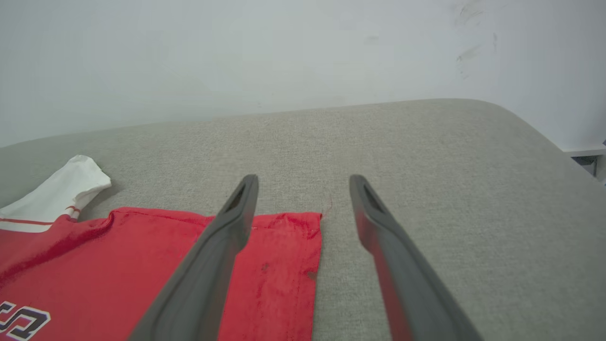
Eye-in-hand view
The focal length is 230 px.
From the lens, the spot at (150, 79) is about 54.7 cm away.
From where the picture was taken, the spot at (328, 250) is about 19.9 cm away.
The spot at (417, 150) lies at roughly 28.8 cm from the camera.
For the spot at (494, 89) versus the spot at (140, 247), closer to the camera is the spot at (140, 247).
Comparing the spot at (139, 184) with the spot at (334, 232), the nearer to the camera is the spot at (334, 232).
